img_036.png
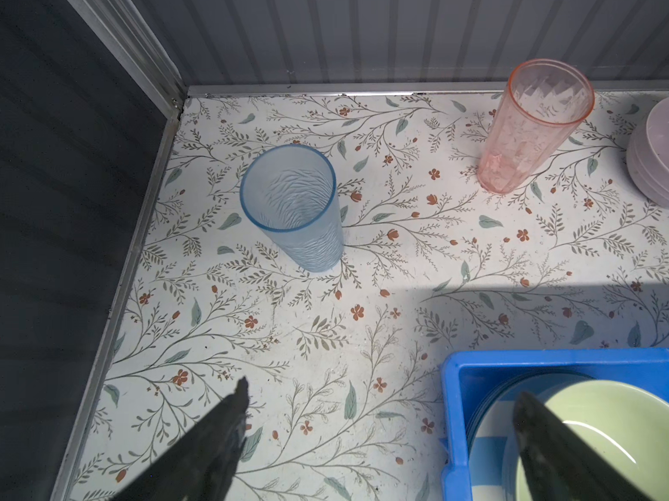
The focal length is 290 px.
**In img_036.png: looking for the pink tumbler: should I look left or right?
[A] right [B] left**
A

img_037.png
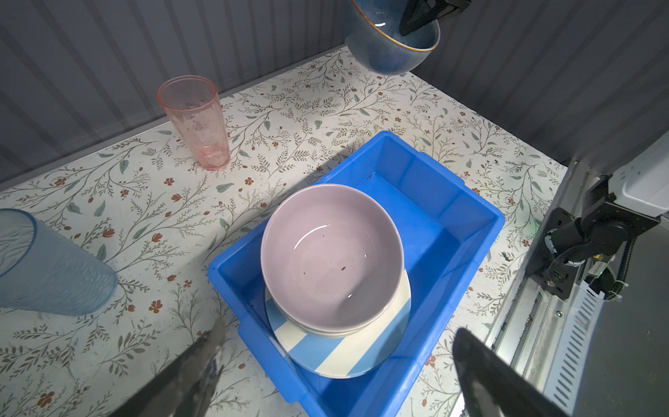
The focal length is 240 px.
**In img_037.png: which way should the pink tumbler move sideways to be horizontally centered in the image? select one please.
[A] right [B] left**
A

